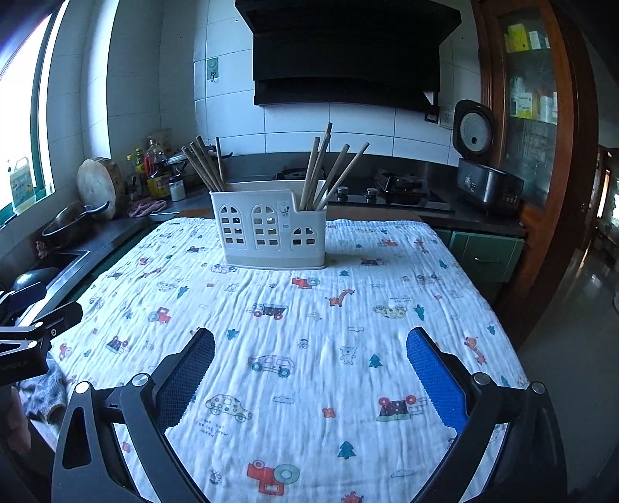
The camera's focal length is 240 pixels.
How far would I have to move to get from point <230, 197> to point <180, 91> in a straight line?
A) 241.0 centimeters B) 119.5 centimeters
B)
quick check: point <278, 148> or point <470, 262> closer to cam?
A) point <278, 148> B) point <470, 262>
B)
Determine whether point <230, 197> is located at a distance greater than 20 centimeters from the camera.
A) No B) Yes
B)
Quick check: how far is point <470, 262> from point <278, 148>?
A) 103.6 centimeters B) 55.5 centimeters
A)
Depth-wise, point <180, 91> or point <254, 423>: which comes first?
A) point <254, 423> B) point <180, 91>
A)
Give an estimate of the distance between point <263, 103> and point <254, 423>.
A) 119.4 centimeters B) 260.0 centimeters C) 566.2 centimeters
A)
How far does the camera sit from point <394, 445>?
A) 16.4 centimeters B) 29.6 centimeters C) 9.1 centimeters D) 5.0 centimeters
A)
